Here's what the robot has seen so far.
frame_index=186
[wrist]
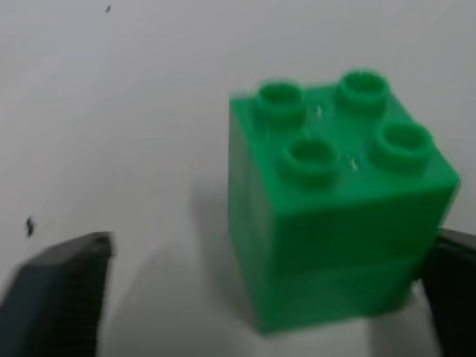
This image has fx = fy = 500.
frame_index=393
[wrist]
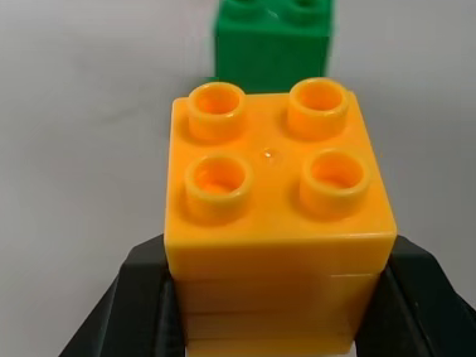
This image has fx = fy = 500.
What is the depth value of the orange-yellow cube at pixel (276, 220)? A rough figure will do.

7 cm

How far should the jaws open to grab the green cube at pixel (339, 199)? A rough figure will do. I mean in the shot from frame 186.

5 cm

